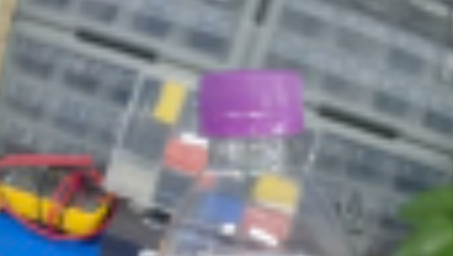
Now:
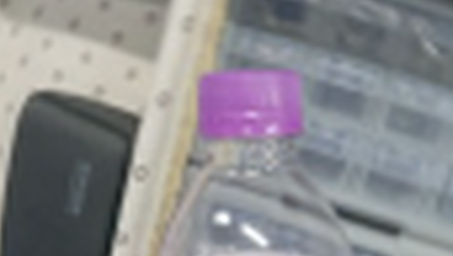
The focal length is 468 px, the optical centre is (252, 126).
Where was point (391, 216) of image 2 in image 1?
[148, 44]
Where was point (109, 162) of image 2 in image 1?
out of view
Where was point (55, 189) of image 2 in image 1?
out of view
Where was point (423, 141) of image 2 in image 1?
out of view
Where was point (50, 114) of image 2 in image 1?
out of view
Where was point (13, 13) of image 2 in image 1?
out of view
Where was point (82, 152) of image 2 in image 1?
out of view
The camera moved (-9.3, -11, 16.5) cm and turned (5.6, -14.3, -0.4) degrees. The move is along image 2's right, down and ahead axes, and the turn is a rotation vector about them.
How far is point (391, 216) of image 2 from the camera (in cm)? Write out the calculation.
In image 1: (148, 44)
Lens distortion: too large to triangulate
Estimated depth ≈ 35.2 cm
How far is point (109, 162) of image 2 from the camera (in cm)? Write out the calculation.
In image 1: out of view, so can't triangulate
Estimated depth ≈ 30.0 cm
